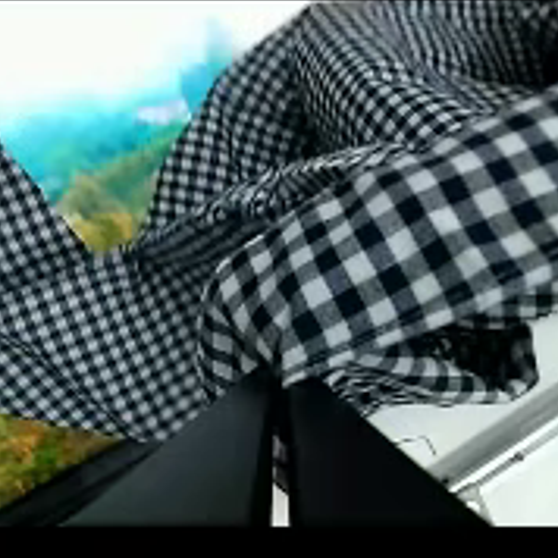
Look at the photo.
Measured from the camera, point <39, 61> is 46.0 centimetres away.
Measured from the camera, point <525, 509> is 56.4 centimetres away.
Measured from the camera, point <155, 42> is 47.8 centimetres away.
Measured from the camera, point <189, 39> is 48.3 centimetres away.
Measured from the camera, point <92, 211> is 46.9 centimetres away.
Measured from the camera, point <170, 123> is 48.0 centimetres away.
